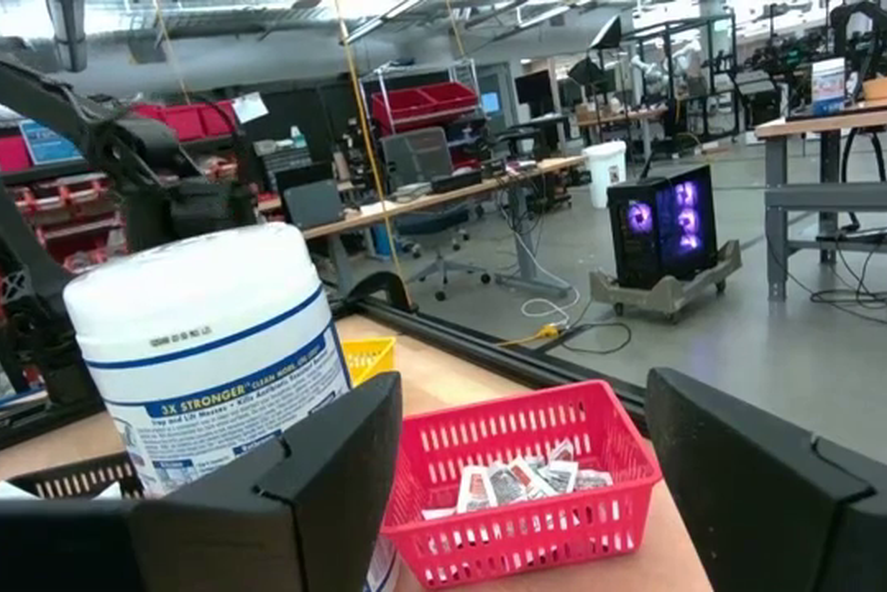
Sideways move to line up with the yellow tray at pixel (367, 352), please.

left by 114 mm

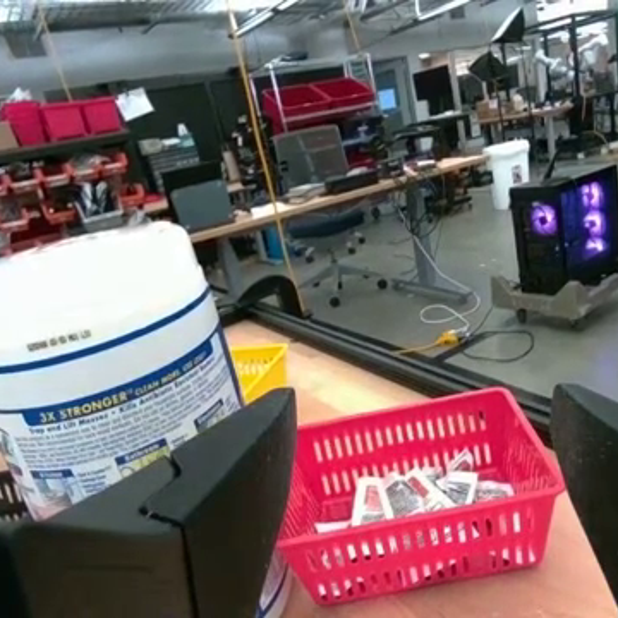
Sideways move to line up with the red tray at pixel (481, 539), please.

right by 48 mm

